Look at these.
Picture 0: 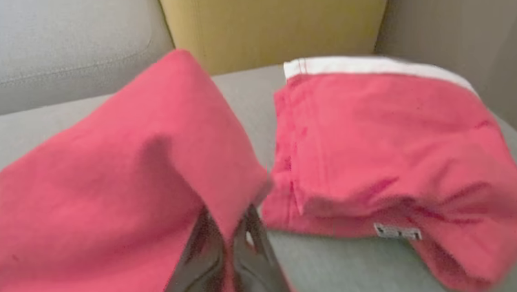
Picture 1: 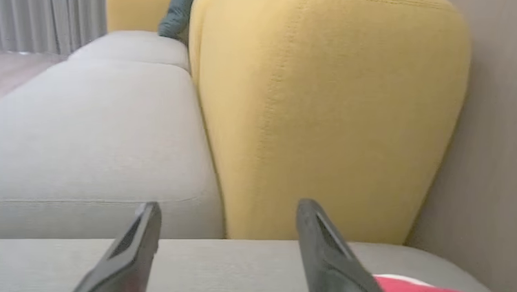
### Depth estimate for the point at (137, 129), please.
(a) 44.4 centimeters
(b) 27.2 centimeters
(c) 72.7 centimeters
c

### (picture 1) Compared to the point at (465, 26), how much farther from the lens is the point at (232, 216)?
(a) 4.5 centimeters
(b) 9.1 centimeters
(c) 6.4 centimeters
b

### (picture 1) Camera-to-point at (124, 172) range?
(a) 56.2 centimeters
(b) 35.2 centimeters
a

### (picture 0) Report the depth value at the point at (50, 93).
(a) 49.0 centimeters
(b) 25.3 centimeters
a

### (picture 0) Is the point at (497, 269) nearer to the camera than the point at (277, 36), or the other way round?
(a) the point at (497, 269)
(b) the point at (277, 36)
a

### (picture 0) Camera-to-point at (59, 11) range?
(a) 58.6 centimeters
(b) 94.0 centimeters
a

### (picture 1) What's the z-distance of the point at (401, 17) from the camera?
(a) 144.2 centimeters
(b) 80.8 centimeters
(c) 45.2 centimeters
c

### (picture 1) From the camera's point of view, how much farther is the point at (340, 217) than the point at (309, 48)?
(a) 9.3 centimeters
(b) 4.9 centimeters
a

